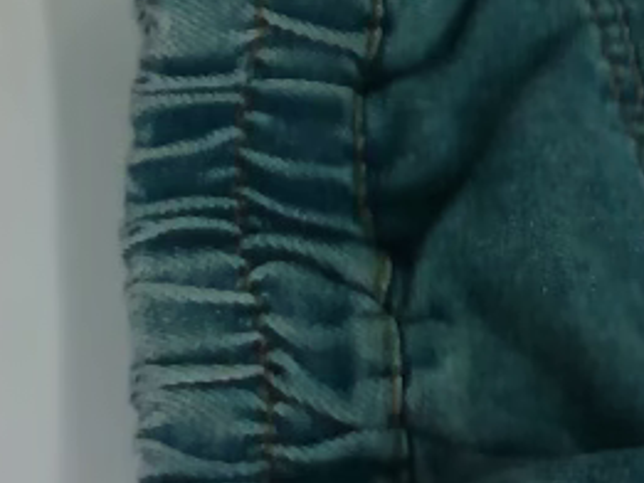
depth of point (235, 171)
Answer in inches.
Approx. 9.1 inches.
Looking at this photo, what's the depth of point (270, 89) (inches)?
Approx. 9.3 inches.
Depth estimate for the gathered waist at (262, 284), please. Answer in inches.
Approx. 9.0 inches.
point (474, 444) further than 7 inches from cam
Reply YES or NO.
YES.
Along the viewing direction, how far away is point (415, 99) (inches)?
Approx. 9.7 inches.
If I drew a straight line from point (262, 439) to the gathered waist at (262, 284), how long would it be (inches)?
Approx. 0.9 inches.
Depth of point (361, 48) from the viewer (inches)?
Approx. 9.6 inches.
